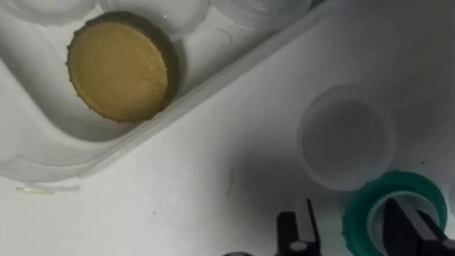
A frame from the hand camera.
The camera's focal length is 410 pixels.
[request] Sliding the white disc straight sideways out of the frame, which way is the shorter trip, right or left?
[reply] right
[request] If the green cap at (x=365, y=218) were pulled directly toward the gold cap at (x=117, y=66), would it move to the left or right in the image?
[reply] left
[request] If this photo were flipped vertically, which side would the gold cap at (x=117, y=66) be on, right or left?
[reply] left
